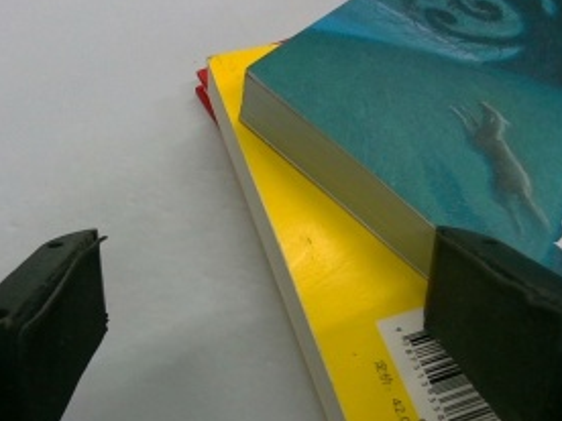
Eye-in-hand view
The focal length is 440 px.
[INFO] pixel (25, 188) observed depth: 0.147 meters.
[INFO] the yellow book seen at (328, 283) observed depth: 0.110 meters.
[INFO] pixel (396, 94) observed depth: 0.117 meters.
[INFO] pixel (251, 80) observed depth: 0.120 meters.
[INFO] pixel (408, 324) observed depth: 0.107 meters.
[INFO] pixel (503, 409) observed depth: 0.076 meters.
